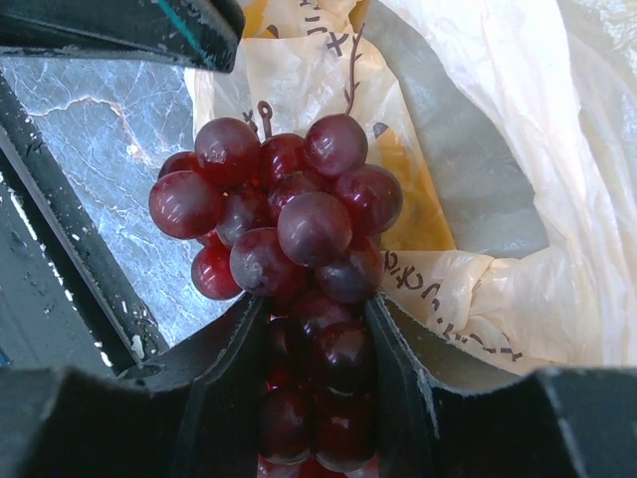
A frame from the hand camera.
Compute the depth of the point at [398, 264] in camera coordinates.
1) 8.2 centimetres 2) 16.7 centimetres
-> 2
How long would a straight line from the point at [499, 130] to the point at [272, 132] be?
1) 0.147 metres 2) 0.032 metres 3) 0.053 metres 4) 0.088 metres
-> 4
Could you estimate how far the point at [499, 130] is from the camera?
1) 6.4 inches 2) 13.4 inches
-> 1
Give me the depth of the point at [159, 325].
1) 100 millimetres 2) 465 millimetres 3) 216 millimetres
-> 3
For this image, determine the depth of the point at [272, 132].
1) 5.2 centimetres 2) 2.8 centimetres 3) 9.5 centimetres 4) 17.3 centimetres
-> 4
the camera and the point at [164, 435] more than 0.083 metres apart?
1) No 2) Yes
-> 1
